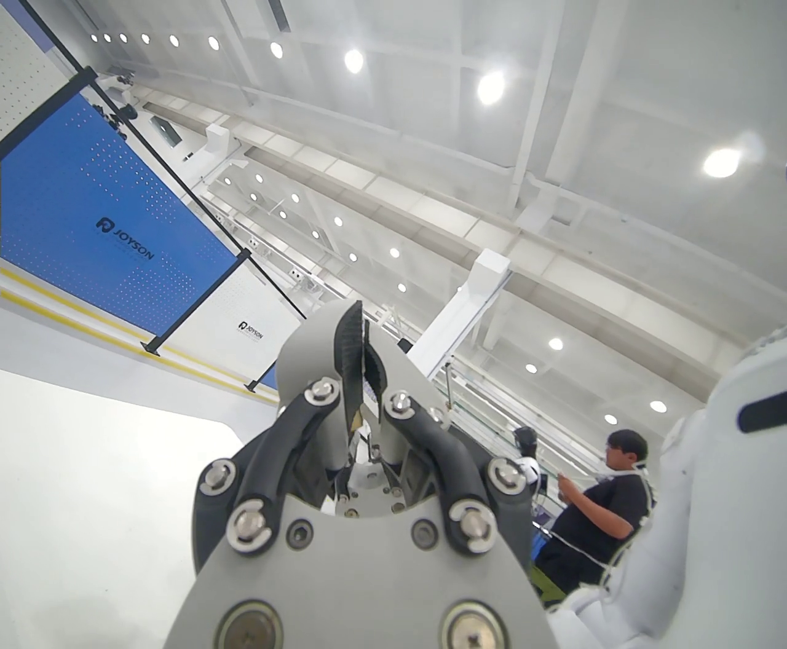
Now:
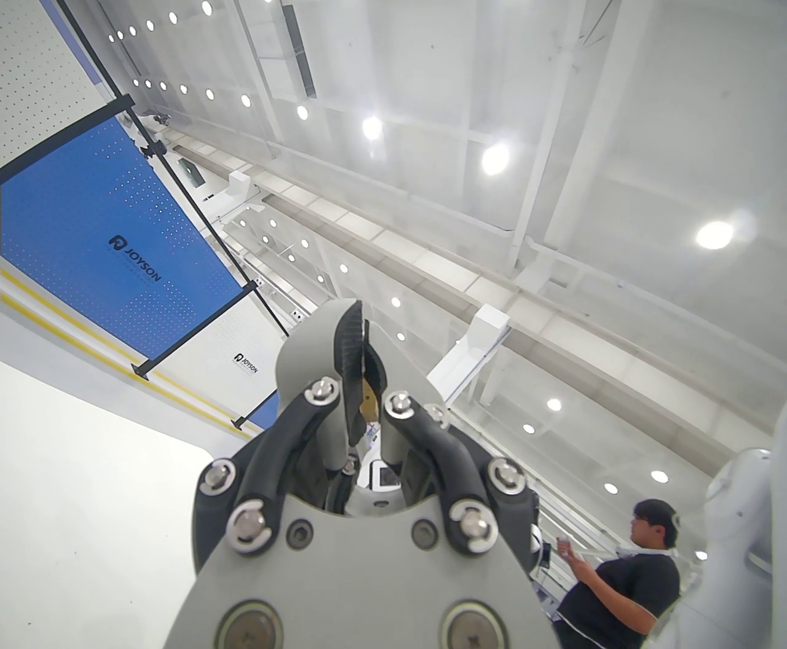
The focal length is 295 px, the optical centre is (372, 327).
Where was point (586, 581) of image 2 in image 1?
[578, 505]
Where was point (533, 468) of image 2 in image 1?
[535, 405]
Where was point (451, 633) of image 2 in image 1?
on the gripper
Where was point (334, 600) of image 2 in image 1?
on the gripper
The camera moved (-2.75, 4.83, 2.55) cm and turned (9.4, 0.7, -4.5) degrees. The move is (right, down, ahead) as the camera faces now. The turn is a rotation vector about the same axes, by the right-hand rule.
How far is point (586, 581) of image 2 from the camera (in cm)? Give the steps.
Match in image 1: (578, 505)
Lens distortion: too large to triangulate
Estimated depth ≈ 105.0 cm
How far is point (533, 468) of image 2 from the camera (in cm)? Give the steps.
Match in image 1: (535, 405)
Lens distortion: small
Corrected for the turn = (535, 405) rotated by (-9.4, -0.7, 4.5) degrees = (532, 472)
Shift in y = 472 − 468 = 4 px, too small to triangulate
Estimated depth ≈ 592.0 cm
